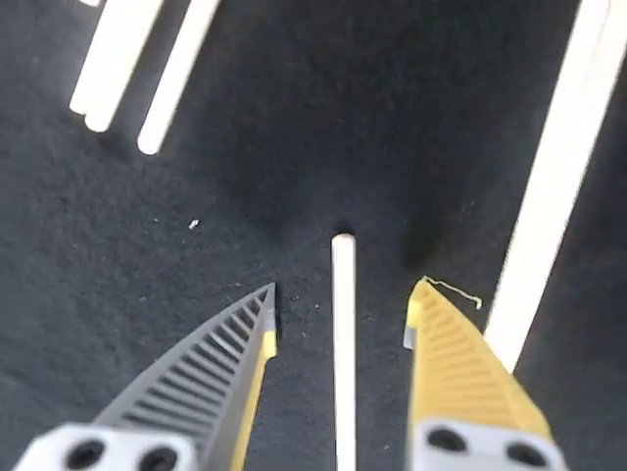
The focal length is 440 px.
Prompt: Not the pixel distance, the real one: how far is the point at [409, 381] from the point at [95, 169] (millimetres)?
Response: About 123 millimeters

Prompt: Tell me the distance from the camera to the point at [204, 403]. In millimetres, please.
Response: About 85 millimeters

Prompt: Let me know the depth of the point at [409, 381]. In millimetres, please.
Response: About 152 millimeters

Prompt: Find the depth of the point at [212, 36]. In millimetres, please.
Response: About 119 millimeters

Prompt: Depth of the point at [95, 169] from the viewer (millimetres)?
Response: About 138 millimeters

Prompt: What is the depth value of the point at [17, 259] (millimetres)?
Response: About 155 millimeters

